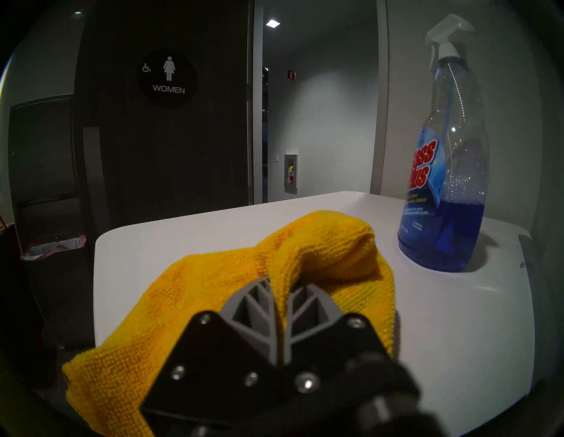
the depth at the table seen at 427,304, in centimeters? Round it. 15 centimeters
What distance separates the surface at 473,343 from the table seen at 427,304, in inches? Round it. 2 inches
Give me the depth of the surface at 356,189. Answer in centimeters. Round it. 260 centimeters
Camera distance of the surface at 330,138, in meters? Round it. 2.77 meters
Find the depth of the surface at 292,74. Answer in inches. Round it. 121 inches
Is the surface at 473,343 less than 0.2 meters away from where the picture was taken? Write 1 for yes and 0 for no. 1
